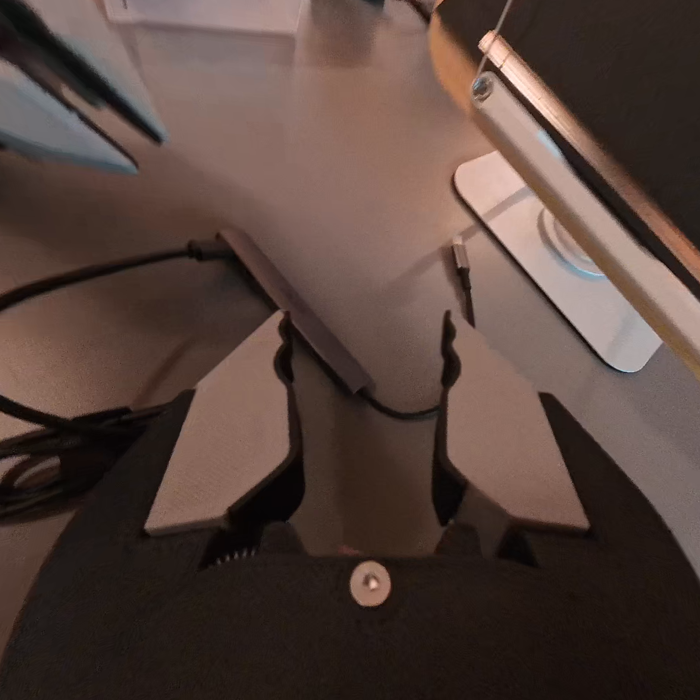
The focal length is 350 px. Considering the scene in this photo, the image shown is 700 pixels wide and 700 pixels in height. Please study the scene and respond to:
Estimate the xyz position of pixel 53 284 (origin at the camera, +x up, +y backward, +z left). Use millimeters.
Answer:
(33, -180, 146)

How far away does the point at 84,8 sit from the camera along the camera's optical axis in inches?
3.73

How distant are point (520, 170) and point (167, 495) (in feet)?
0.760

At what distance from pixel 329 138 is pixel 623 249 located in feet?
0.736

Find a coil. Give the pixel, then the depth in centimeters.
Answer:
(22,473), 15.6 centimeters

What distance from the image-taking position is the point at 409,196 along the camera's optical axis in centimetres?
27.7

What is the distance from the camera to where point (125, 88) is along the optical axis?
9.7 cm

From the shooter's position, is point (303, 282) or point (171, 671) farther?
point (303, 282)

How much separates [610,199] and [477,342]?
0.477 feet

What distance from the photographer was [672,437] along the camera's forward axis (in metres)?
0.250

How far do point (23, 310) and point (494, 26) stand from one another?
0.970ft

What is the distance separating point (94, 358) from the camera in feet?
0.587

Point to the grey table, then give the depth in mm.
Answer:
(349, 155), 277 mm

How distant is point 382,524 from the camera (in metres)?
0.181

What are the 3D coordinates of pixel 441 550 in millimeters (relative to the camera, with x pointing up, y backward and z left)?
(-33, -57, -15)

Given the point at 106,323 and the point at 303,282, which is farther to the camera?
the point at 303,282

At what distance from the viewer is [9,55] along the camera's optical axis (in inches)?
4.47

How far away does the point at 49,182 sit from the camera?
0.680 ft

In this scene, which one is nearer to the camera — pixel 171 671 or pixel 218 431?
pixel 171 671
